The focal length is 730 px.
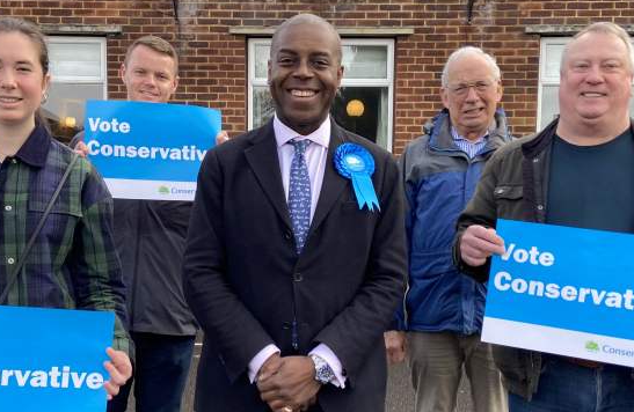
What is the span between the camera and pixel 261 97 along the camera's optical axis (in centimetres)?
871

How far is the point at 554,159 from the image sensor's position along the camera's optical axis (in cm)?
237

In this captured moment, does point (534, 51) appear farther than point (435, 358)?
Yes

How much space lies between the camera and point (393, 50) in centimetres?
859

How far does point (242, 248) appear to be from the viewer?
7.18ft

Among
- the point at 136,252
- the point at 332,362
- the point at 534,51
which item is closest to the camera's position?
the point at 332,362

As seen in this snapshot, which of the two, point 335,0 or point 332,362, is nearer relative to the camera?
point 332,362

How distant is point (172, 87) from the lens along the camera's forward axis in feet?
11.3

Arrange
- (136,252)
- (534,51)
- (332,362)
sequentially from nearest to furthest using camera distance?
(332,362)
(136,252)
(534,51)

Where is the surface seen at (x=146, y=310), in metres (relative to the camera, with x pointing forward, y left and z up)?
(2.95, 0.69, -0.43)

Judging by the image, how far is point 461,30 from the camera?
8.49 meters

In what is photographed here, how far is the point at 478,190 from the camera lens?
100 inches

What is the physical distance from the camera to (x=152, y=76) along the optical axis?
3.31 m

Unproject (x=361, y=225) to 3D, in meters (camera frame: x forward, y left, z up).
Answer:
(2.20, -0.13, -0.06)

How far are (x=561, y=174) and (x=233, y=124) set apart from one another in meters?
6.45

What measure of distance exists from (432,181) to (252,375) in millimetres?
1410

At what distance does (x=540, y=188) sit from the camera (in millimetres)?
2352

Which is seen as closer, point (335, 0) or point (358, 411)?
point (358, 411)

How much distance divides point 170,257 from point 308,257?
111cm

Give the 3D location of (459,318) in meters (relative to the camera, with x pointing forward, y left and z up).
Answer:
(3.10, -0.60, -0.48)

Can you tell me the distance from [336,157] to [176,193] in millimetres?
1203

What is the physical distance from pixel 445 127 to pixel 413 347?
0.99m

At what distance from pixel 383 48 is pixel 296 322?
271 inches
